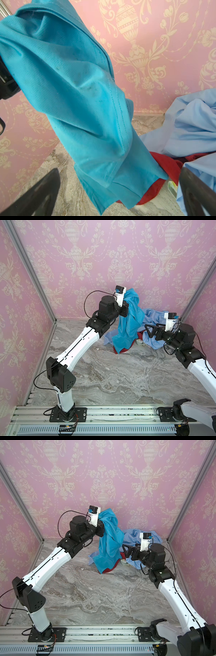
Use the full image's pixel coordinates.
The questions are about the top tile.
With respect to the gripper tips, the lateral displacement of the dark red cloth at <167, 164> is 12.7 cm to the right.
The approach depth from the fingertips to the dark red cloth at <167, 164> is about 14.9 cm.
